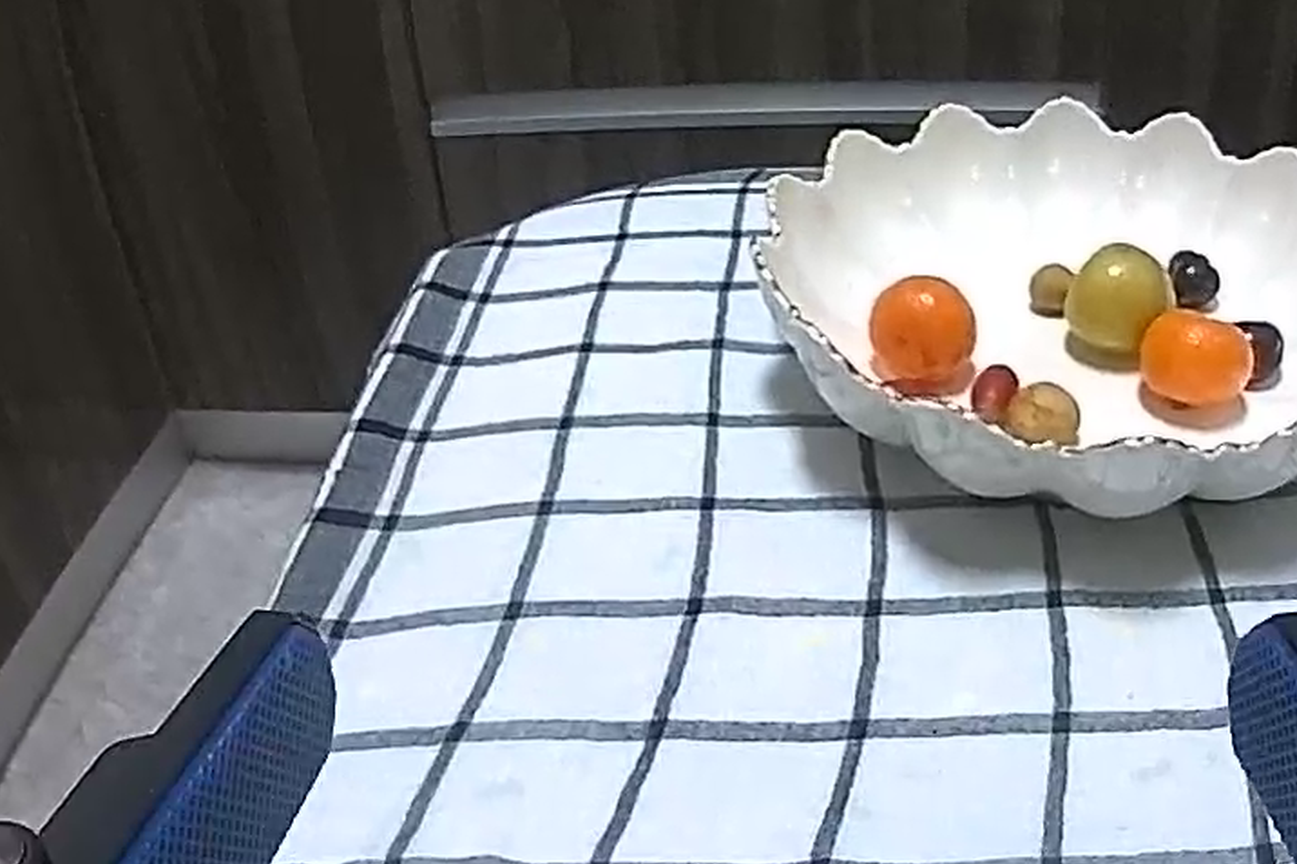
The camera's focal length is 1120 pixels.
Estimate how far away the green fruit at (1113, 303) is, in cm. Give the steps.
Physical size ≈ 4.8 cm
Endpoints: (1082, 347), (1149, 254)
Size in pixels = √((1149 - 1082)² + (347 - 254)²) = 115 px
Distance from the camera = focal length · physical size / size in pixels = 1120 · 4.8 / 115 = 46.7 cm
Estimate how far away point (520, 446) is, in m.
0.436
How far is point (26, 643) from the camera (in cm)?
81.5
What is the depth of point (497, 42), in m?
0.897
